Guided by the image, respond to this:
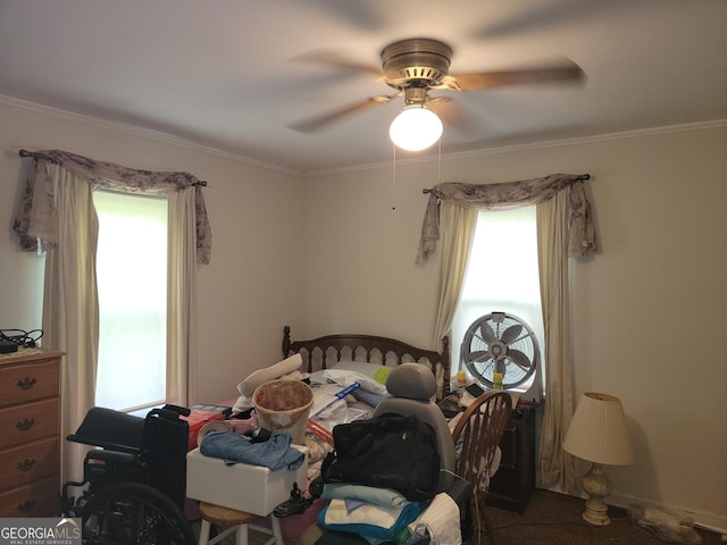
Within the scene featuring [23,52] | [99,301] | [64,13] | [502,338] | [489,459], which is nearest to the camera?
[64,13]

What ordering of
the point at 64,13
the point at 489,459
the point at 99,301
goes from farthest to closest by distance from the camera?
the point at 99,301, the point at 489,459, the point at 64,13

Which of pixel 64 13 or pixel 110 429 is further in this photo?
pixel 110 429

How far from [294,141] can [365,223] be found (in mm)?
1115

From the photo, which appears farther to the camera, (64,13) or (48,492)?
(48,492)

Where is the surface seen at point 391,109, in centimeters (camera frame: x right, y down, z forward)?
(16, -94, 276)

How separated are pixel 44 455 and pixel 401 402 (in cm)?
179

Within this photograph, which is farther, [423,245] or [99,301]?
[423,245]

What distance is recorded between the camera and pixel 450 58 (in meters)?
2.03

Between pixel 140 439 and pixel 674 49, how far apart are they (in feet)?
9.48

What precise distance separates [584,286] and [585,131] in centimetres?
106

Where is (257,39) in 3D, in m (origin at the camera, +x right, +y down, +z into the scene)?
(-0.42, -0.92, 1.88)

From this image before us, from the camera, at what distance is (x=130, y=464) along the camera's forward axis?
2154mm

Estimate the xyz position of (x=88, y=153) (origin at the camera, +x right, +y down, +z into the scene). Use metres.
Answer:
(-1.69, -0.73, 2.94)

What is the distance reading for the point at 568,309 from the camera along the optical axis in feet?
11.1

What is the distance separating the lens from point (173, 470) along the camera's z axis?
7.05 ft

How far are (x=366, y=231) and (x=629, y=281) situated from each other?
2.13 meters

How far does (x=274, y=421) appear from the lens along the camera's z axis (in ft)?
7.00

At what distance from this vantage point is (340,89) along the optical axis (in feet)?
7.89

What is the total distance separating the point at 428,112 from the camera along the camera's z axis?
79.0 inches

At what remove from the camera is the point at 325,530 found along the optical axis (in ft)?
5.83

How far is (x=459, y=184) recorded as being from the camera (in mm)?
3752

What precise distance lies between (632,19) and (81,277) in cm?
301
